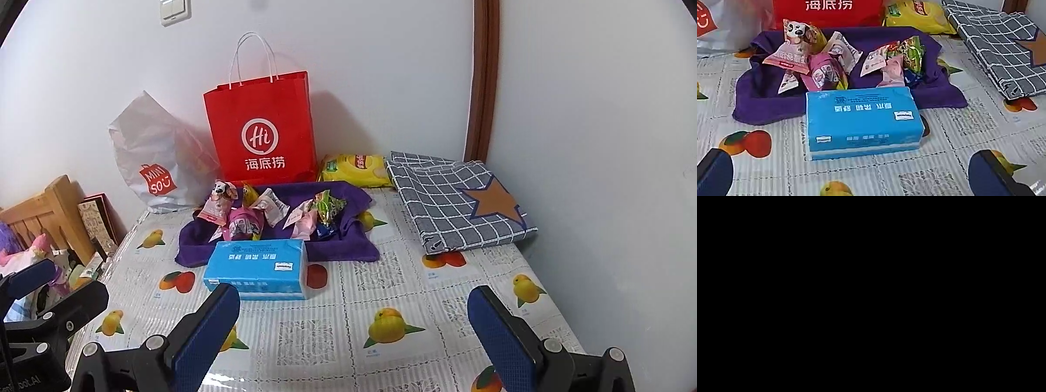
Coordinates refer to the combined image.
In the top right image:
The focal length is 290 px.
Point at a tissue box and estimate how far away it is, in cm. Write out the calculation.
Pixel: (864, 122)
Edges: (806, 127), (920, 118)
Apparent size = sqrt((920 - 806)^2 + (127 - 118)^2) = 114 px
Physical size: about 15.4 cm
Depth = focal length * physical size / apparent size = 290 * 15.4 / 114 = 39.2 cm
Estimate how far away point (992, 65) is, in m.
0.53
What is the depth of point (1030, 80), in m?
0.51
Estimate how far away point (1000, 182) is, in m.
0.09
